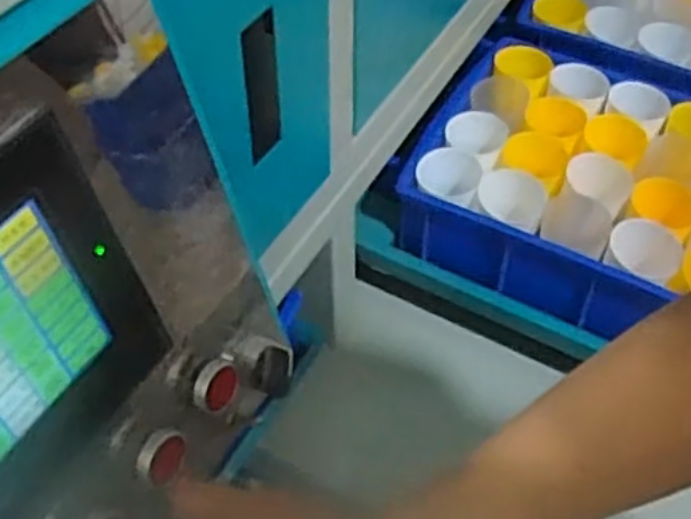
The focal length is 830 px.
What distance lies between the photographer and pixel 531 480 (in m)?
0.363

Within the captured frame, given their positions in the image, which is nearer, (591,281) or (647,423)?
(647,423)

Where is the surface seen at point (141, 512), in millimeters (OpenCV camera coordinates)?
(-96, 118, 414)

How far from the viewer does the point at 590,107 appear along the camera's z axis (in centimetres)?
81.5

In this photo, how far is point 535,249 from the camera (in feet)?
2.415

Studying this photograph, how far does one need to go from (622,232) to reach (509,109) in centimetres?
17.8

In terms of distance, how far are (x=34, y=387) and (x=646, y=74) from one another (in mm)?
716

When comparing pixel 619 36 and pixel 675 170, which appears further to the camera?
pixel 619 36

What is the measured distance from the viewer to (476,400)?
81.7 cm

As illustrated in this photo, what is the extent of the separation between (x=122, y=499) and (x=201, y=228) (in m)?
0.132

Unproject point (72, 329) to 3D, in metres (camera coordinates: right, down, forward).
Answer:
(-0.114, 0.028, 0.361)

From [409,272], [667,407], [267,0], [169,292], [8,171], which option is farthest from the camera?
[409,272]

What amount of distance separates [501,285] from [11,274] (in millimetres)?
535

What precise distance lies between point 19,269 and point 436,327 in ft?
1.936

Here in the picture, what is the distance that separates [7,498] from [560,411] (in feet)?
0.817

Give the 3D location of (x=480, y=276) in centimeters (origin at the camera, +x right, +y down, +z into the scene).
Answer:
(13.0, 1.5, 79.6)

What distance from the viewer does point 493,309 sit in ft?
2.631

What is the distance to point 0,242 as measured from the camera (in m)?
0.318

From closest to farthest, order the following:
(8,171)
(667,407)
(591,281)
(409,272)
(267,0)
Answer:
1. (8,171)
2. (667,407)
3. (267,0)
4. (591,281)
5. (409,272)

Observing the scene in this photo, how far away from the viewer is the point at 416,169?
0.802 metres

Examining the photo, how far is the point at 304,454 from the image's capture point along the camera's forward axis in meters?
0.764

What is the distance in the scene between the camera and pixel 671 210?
2.467 ft

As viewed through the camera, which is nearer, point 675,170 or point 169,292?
point 169,292
